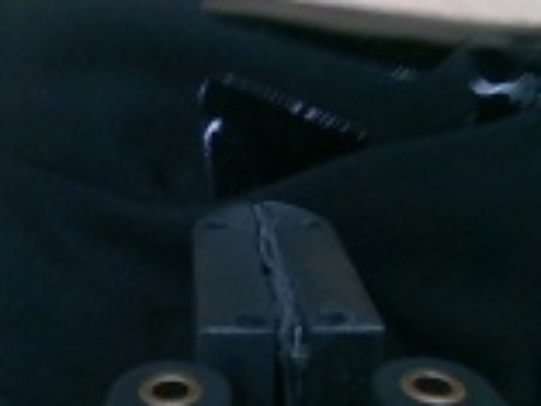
[request] the depth at point (x=53, y=376)?
[reply] Approximately 9.7 centimeters.
[request] Of the two, point (x=147, y=140) and point (x=310, y=383), which one is farther back?
[reply] I'd go with point (x=147, y=140).
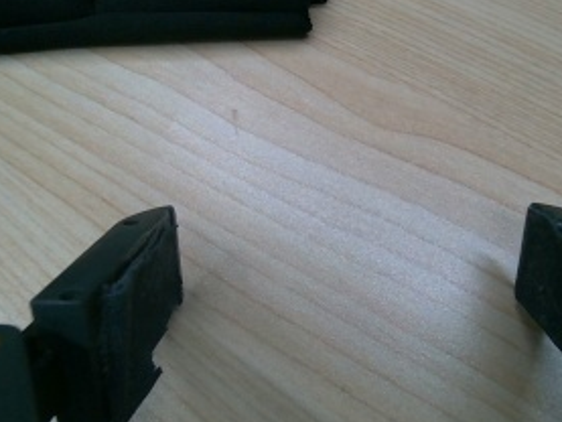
[request] the depth at point (x=80, y=88)?
[reply] Approximately 13.7 centimeters.
[request] Of the two, point (x=404, y=37) and point (x=287, y=242), which one is farther back?
[reply] I'd go with point (x=404, y=37).
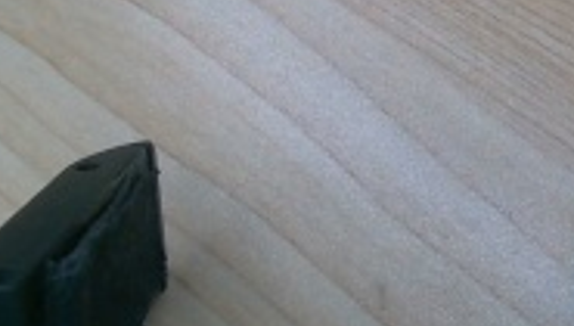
[request] the depth at point (x=333, y=113)?
[reply] Approximately 11.6 centimeters.
[request] Of the two, point (x=131, y=104) and point (x=32, y=231), which one is farther back?
[reply] I'd go with point (x=131, y=104).
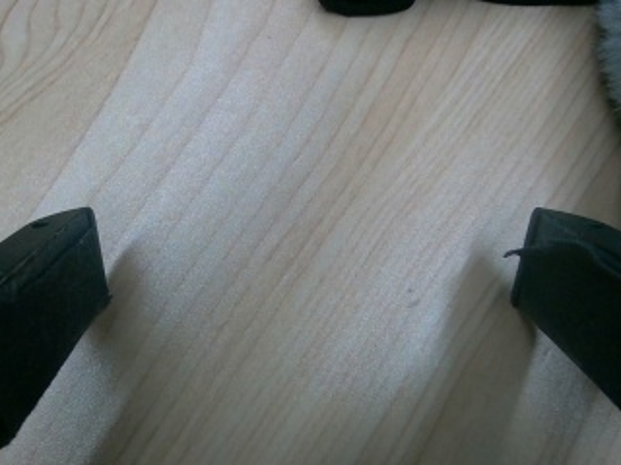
[request] the depth at point (x=373, y=427)?
[reply] Approximately 8.9 centimeters.
[request] Of the two, point (x=418, y=384) and point (x=598, y=68), which one is farther back?
[reply] I'd go with point (x=598, y=68).
